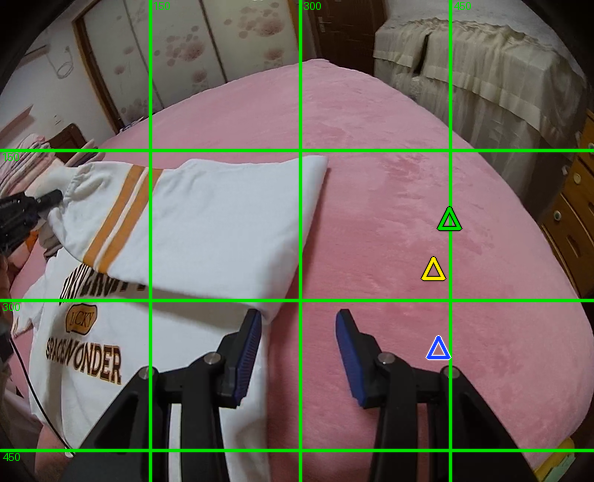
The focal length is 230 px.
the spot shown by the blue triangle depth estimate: 0.112 m
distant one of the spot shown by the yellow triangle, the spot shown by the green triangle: The spot shown by the green triangle
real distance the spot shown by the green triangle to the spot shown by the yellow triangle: 0.060 m
